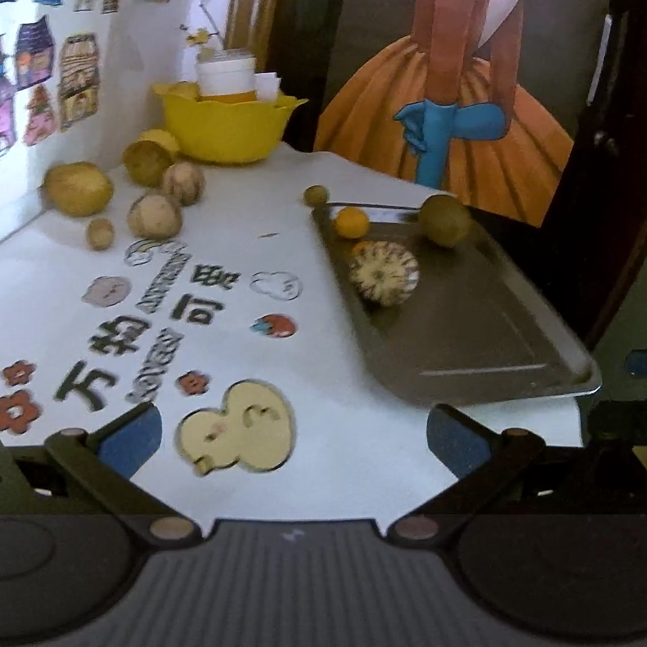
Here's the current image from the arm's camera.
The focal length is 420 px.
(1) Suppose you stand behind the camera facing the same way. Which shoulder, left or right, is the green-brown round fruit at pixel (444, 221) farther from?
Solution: Left
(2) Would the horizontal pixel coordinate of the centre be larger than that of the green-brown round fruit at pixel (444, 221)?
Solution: No
